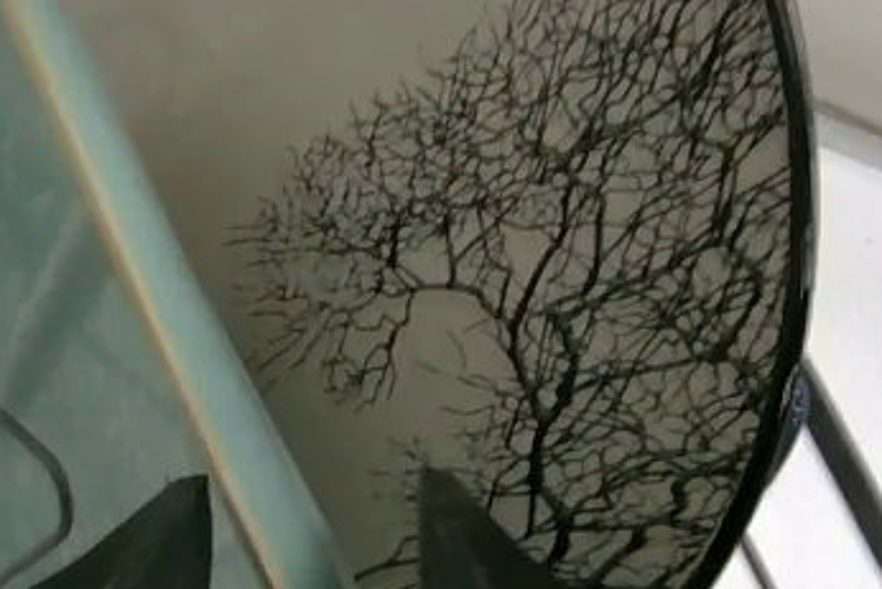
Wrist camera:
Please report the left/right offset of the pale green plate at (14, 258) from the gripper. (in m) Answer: left 0.054 meters
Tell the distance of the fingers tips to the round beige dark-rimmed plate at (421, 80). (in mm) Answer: roughly 77 millimeters
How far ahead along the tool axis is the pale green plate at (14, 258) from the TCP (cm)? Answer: roughly 4.9 centimeters
